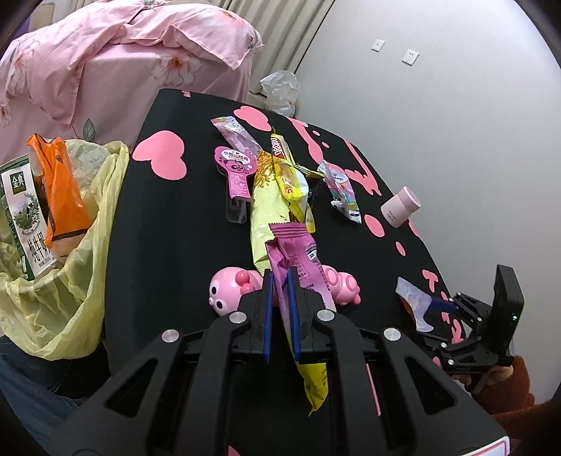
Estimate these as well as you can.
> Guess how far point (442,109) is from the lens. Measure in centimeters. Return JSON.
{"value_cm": 58.3}
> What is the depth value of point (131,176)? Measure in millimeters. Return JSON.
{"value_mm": 167}
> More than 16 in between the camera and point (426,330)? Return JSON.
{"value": false}
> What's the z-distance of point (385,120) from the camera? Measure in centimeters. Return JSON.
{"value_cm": 88.4}
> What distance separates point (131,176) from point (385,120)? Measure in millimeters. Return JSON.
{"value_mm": 1090}
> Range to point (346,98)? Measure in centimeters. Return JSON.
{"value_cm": 115.5}
